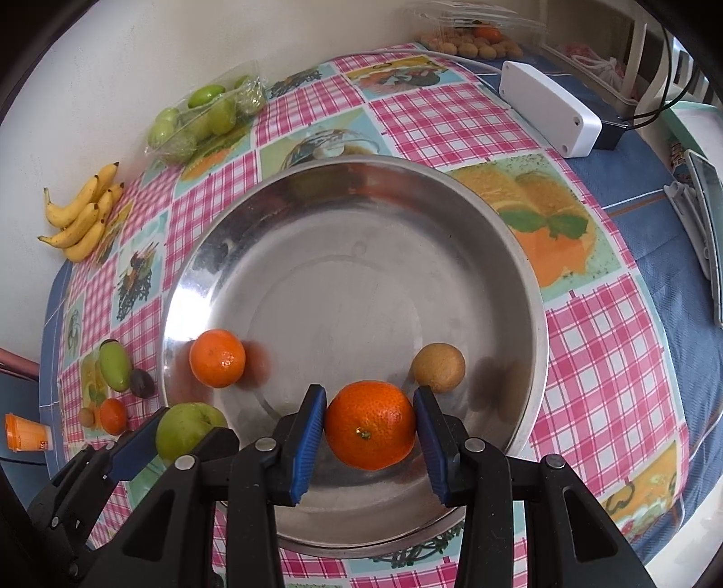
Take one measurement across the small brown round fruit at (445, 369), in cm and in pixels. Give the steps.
Actual size ≈ 2.5 cm
Edge pixels: (416, 355), (462, 378)
Size in pixels = √((462 - 416)² + (378 - 355)²) = 51 px
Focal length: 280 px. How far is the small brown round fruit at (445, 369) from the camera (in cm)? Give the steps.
Distance = focal length × actual size / size in pixels = 280 × 2.5 / 51 = 13.7 cm
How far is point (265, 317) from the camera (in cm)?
17.7
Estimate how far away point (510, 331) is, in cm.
12.3
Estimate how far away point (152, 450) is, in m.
0.10
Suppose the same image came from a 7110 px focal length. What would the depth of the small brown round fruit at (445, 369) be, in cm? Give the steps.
Distance = focal length × actual size / size in pixels = 7110 × 2.5 / 51 = 348.5 cm
